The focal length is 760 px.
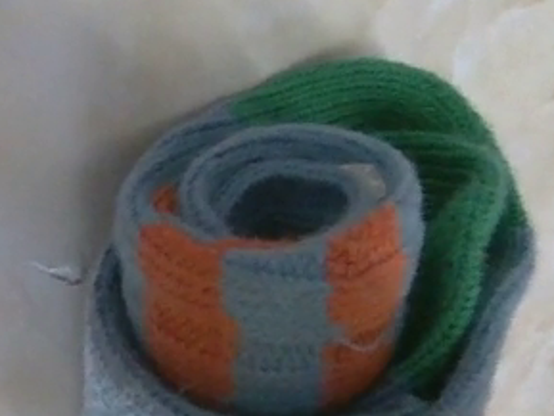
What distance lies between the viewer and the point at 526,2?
14.6 centimetres

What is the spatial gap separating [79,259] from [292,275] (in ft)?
0.135

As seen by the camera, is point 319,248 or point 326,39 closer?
point 319,248

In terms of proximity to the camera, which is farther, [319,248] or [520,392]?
[520,392]

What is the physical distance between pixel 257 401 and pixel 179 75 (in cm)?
4.5

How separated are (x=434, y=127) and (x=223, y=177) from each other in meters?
0.037

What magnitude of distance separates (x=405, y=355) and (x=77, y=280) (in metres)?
0.049

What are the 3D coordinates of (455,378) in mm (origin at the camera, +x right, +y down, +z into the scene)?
(22, 22, 99)

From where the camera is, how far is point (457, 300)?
0.329 ft

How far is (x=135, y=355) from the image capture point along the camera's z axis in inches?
3.70

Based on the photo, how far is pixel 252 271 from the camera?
0.082 meters

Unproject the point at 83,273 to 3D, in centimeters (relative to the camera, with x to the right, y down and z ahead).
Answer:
(-2.9, 1.0, 11.2)

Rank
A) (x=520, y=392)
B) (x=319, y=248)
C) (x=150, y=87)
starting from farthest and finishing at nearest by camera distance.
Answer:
(x=520, y=392), (x=150, y=87), (x=319, y=248)

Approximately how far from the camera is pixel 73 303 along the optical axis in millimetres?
113

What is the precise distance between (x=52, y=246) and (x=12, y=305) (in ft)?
0.036

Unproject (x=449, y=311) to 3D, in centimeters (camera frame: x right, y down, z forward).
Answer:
(2.2, 1.3, 10.0)

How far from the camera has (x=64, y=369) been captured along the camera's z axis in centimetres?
11.9

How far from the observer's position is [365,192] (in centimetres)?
9.1

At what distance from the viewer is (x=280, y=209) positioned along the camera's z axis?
0.321 ft

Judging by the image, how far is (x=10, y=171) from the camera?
0.095 m

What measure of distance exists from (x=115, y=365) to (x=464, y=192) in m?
0.051

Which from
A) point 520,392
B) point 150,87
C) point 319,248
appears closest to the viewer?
point 319,248

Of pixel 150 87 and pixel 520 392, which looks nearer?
pixel 150 87
